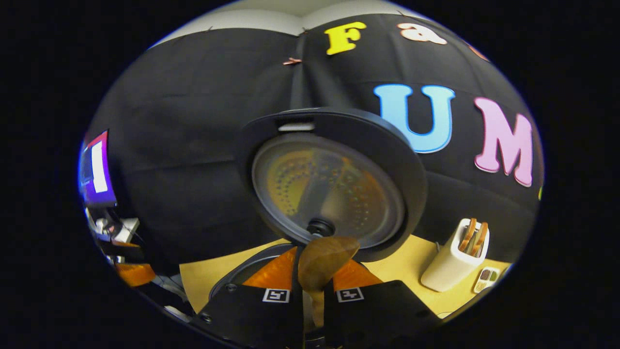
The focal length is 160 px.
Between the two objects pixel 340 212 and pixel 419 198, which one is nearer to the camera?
pixel 419 198

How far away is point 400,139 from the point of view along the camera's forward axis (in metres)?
0.09

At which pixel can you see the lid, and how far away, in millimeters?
[333,188], 167 millimeters

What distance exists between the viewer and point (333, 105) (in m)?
0.68

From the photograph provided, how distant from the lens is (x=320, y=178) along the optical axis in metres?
0.17

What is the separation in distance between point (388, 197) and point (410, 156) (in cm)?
5.5

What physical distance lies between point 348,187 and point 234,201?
98.3 cm

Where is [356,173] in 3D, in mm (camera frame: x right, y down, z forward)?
(41, -5, 138)

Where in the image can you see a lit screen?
(96, 170)

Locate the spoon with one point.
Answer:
(324, 261)

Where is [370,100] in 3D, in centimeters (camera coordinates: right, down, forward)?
(26.1, -39.2, 56.8)

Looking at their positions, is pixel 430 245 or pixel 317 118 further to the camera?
pixel 430 245

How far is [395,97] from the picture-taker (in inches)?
18.15

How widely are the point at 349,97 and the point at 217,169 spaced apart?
0.87 meters

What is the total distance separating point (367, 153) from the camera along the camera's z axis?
0.11 metres

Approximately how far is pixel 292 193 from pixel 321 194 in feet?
0.15

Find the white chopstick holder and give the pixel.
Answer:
[454,261]

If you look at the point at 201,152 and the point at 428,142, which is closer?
the point at 428,142

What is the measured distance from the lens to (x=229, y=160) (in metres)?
0.87

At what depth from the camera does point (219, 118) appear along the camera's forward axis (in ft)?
2.43

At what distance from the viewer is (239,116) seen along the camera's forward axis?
2.705 ft
